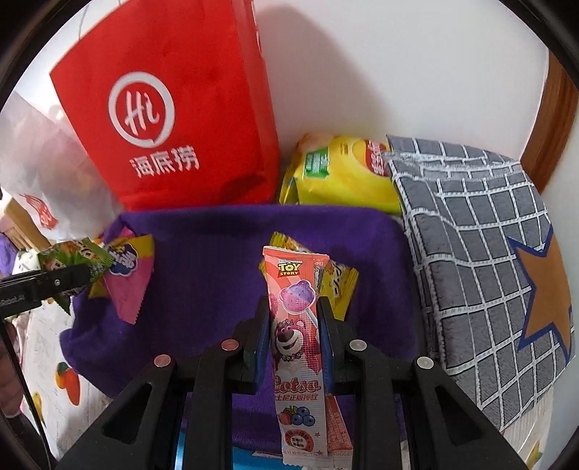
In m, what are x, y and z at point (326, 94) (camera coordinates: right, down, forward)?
(0.041, -0.191, 0.233)

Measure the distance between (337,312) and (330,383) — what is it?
4.13 inches

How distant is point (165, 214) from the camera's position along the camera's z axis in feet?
0.734

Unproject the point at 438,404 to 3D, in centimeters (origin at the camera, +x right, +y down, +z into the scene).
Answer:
(4.3, 4.8, 4.3)

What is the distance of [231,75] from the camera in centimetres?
12.4

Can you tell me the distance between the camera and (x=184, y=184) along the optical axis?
217mm

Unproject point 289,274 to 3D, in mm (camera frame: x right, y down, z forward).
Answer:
(-2, 14, 113)

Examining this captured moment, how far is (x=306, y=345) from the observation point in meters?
0.095

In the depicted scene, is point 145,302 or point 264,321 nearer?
point 264,321

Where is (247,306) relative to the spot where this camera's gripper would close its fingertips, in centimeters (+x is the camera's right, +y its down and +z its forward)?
(-4.3, 1.7, 6.2)

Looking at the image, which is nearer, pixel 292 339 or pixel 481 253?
pixel 292 339

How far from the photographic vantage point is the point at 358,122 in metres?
0.258

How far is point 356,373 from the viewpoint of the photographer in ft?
0.221

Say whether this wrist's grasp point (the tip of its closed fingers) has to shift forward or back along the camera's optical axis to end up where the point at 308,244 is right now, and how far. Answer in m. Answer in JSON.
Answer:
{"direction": "forward", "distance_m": 0.087}

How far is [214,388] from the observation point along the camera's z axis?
0.055m

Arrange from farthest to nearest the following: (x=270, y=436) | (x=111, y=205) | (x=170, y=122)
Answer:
(x=111, y=205), (x=170, y=122), (x=270, y=436)

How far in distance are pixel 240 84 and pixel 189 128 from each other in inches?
2.50

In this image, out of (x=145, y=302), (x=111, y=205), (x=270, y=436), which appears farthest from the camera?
(x=111, y=205)

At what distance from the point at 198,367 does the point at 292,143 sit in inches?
11.63

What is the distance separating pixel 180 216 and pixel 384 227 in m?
0.211

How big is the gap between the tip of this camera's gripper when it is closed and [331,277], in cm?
4.7

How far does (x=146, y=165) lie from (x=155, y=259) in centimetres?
10.9

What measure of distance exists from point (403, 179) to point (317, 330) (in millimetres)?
159

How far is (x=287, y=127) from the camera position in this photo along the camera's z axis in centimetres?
27.3

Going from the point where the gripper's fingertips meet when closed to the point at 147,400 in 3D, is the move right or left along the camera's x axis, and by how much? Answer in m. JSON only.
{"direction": "left", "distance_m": 0.049}

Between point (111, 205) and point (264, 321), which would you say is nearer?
point (264, 321)

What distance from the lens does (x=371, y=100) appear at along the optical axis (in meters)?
0.231
